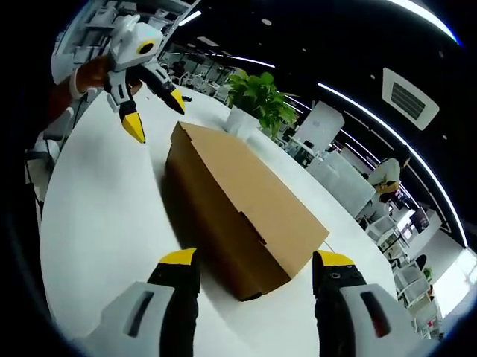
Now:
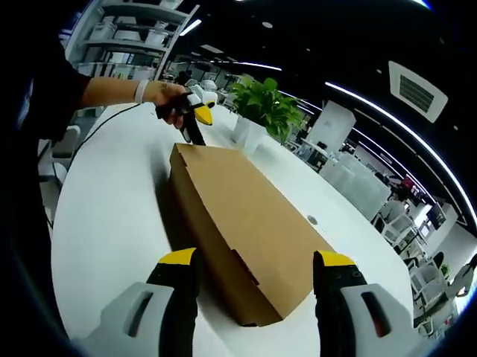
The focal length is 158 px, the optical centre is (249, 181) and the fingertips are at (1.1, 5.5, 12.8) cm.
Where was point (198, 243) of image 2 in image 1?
[203, 224]
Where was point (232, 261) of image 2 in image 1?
[240, 224]
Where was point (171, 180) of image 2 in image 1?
[171, 159]
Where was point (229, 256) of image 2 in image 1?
[235, 223]
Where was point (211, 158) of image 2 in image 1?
[214, 138]
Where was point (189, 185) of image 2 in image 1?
[195, 159]
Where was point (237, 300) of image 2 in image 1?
[240, 273]
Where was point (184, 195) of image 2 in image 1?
[188, 171]
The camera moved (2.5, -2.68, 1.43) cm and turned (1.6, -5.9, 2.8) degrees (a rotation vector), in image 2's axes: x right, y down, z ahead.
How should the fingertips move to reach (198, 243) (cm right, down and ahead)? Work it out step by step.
Match in image 1: (203, 224)
Lens distortion: too large to triangulate
Estimated depth ≈ 19.0 cm
Right of the camera ≈ -6.8 cm
Down from the camera ≈ 8.3 cm
Offset = (right, down, depth) - fingertips = (-6.8, 8.3, 19.0) - (1.1, 5.5, 12.8) = (-7.9, 2.8, 6.2) cm
Between the fingers? no
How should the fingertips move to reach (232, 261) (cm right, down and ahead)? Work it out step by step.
Match in image 1: (240, 224)
Lens distortion: too large to triangulate
Estimated depth ≈ 13.3 cm
Right of the camera ≈ -1.6 cm
Down from the camera ≈ 7.5 cm
Offset = (right, down, depth) - fingertips = (-1.6, 7.5, 13.3) - (1.1, 5.5, 12.8) = (-2.7, 2.0, 0.5) cm
Between the fingers? no
